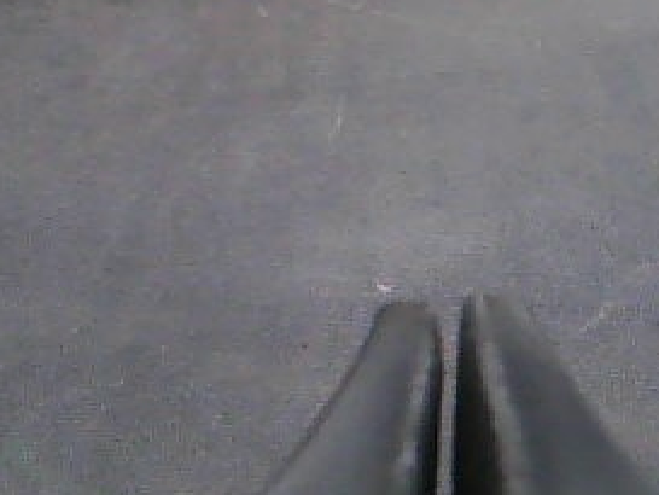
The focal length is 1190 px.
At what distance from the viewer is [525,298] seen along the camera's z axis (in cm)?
46.6

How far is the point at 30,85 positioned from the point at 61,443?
33.6cm

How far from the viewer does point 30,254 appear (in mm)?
522

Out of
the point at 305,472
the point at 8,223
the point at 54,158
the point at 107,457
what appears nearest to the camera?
the point at 305,472

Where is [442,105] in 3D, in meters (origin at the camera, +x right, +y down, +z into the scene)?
(0.062, -0.077, 0.646)

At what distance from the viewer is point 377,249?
0.507 meters

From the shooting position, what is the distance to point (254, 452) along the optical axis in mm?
398

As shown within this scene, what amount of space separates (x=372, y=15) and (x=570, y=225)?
1.037 ft

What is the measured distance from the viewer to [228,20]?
0.788 meters

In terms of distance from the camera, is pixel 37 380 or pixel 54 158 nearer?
pixel 37 380

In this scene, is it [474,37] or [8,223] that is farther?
[474,37]

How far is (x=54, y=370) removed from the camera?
17.56 inches

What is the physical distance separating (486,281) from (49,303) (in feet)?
0.560

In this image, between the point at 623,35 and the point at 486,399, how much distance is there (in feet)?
2.193

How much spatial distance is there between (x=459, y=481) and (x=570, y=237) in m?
0.394

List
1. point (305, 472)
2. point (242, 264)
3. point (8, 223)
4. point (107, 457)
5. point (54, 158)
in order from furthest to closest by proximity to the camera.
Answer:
point (54, 158) → point (8, 223) → point (242, 264) → point (107, 457) → point (305, 472)

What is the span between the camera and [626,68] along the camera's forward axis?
678 millimetres

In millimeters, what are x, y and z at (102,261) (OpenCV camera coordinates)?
(-93, 5, 512)

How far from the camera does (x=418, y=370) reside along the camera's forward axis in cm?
10.3

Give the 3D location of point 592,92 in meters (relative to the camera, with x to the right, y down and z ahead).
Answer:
(0.146, -0.085, 0.649)

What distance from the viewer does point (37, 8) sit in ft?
2.731

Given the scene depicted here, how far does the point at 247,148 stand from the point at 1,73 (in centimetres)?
19.7
